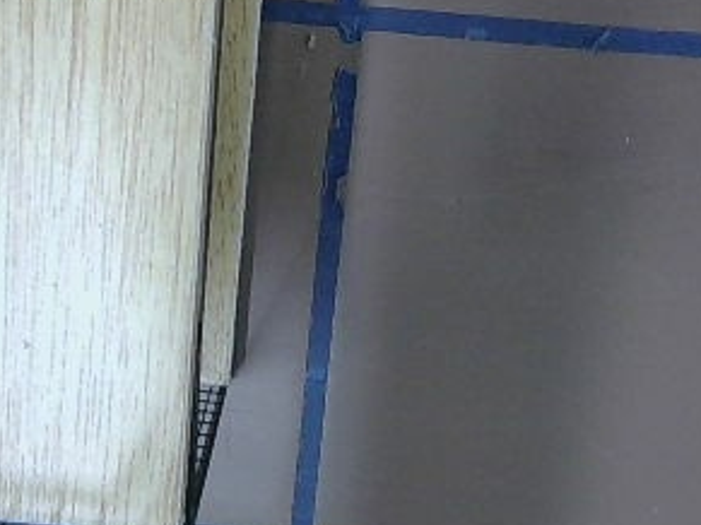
(1) How distant is point (x=46, y=429) from point (x=203, y=516)? [inches] Tell me briefly.
Solution: Roughly 6.6 inches in a straight line.
(2) How distant is point (x=167, y=388) from point (x=432, y=95)? [inches] Tell me briefly.
Solution: Roughly 7.0 inches in a straight line.
(3) How distant is point (x=280, y=490) from point (x=143, y=140)? [inches] Tell me briefly.
Solution: Roughly 8.6 inches in a straight line.
(4) Can you tell how far point (x=46, y=429) is from the camera? [inches] Tell me briefly.
Solution: 13.9 inches from the camera.
(5) Point (x=32, y=66) vs point (x=203, y=516): is the first one farther from the camera?
Solution: Nope
